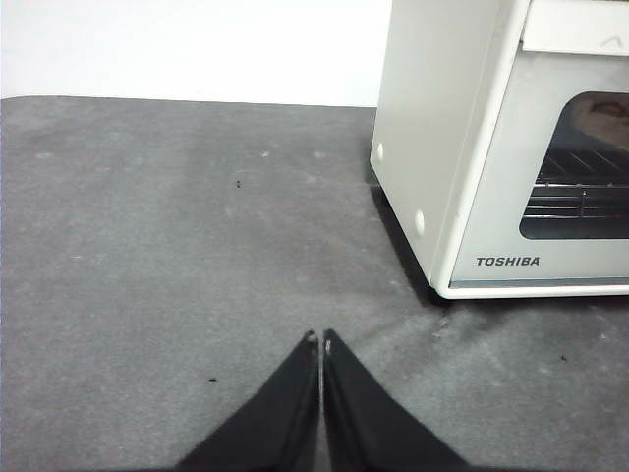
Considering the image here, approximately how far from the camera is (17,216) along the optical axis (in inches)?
14.84

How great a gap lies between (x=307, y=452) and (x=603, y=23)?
0.712ft

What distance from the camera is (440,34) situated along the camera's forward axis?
271mm

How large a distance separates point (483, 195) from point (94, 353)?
0.786 feet

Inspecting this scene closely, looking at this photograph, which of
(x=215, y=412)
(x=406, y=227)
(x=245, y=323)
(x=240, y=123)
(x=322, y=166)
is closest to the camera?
(x=215, y=412)

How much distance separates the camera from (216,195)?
43.2 centimetres

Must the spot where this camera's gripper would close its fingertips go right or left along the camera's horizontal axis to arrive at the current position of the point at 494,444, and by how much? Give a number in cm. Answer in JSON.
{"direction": "right", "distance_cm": 8.8}

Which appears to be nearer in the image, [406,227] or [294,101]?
[406,227]

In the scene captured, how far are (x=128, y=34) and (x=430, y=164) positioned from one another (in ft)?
1.692

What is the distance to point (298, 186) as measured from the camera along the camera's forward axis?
45.9 centimetres

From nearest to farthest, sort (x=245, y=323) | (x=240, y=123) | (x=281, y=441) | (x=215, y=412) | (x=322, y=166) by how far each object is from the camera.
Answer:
(x=281, y=441) → (x=215, y=412) → (x=245, y=323) → (x=322, y=166) → (x=240, y=123)

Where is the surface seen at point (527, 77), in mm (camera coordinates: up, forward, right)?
(75, 211, 97)

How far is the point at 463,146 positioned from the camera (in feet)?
0.792

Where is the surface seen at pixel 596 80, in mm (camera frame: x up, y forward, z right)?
(75, 215, 132)

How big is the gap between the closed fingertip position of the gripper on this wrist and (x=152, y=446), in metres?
0.144

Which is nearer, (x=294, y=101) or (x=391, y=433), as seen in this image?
(x=391, y=433)

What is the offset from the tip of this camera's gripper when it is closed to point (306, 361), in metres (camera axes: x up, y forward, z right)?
(0.002, -0.024, -0.004)

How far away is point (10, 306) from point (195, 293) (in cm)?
11.5

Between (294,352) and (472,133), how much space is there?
0.569 ft

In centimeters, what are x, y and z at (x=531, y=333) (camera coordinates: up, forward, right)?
(-6.5, 30.0, 14.0)

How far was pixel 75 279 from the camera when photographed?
314mm

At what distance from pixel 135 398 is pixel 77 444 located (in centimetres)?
3.3

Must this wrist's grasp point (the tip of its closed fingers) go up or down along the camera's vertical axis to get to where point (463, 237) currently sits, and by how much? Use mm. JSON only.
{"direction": "up", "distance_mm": 29}

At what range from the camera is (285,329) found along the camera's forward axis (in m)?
0.288

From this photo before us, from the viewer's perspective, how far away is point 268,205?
423mm

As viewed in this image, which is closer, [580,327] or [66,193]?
[580,327]

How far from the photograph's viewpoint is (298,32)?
0.630 metres
